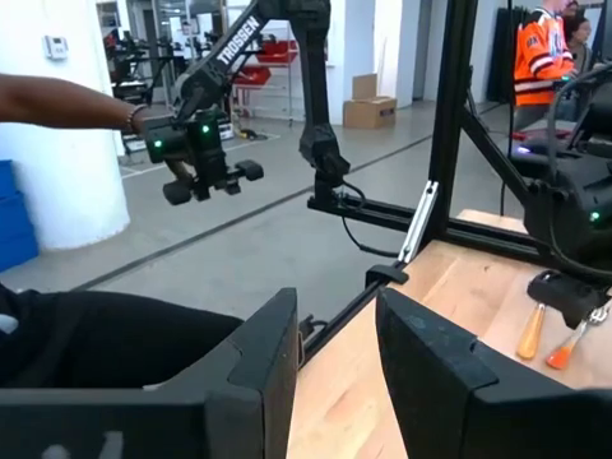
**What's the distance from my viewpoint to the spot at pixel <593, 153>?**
approx. 0.37 meters

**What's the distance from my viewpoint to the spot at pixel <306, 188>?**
approx. 3.61 meters

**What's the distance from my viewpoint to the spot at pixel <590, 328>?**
approx. 0.52 meters

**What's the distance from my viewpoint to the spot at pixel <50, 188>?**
approx. 2.41 meters

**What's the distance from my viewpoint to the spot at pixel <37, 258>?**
approx. 2.50 meters

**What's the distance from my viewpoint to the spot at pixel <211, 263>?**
approx. 2.42 meters

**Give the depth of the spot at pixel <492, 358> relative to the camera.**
approx. 0.07 meters

